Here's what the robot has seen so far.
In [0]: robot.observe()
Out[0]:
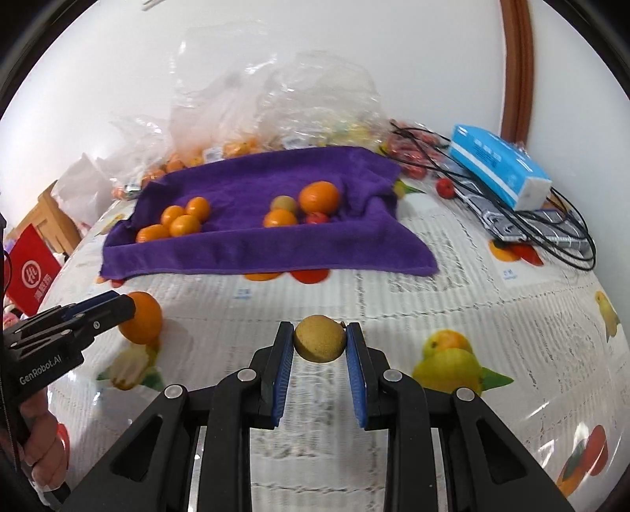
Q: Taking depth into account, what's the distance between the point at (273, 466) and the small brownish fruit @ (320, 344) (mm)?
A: 83
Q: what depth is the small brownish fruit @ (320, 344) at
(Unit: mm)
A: 104
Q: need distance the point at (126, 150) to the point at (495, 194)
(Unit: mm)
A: 635
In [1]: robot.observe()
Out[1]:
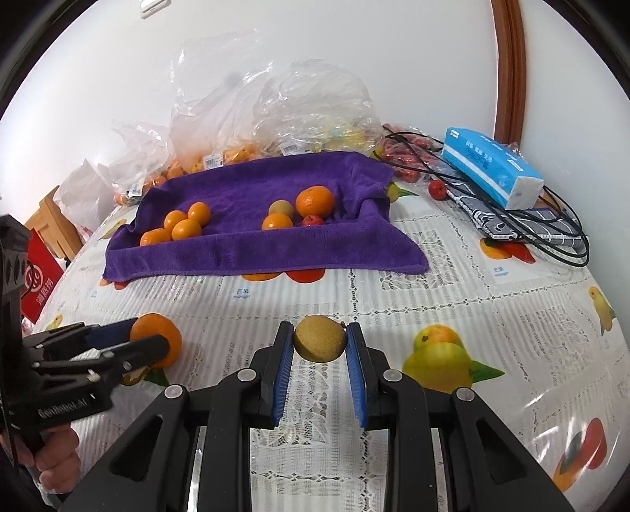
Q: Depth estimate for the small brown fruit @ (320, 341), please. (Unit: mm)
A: 105
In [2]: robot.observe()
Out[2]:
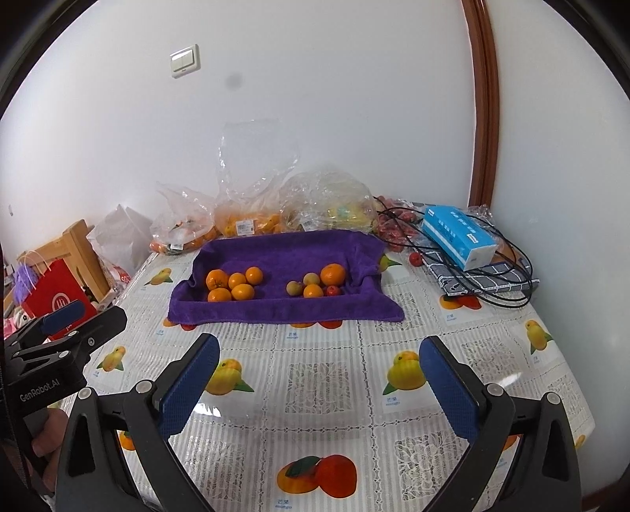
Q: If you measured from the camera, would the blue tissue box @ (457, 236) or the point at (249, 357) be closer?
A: point at (249, 357)
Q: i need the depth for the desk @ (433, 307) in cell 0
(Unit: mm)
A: 172
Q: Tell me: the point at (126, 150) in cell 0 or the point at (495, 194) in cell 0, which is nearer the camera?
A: point at (495, 194) in cell 0
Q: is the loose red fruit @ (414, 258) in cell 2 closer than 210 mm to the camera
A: no
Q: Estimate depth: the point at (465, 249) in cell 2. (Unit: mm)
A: 380
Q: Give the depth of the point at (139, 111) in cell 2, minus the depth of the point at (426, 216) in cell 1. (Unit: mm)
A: 203
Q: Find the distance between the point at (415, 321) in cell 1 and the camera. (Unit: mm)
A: 171
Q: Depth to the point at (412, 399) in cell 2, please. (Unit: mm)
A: 241
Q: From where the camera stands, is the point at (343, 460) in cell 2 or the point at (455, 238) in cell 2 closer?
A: point at (343, 460) in cell 2
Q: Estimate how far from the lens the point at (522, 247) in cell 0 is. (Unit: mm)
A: 200
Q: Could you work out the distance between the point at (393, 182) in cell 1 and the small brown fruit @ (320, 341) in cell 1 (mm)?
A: 285
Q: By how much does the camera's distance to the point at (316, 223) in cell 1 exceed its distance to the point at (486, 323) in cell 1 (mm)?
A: 77
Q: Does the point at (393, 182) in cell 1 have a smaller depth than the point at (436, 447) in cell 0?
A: no
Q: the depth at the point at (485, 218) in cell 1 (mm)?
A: 222
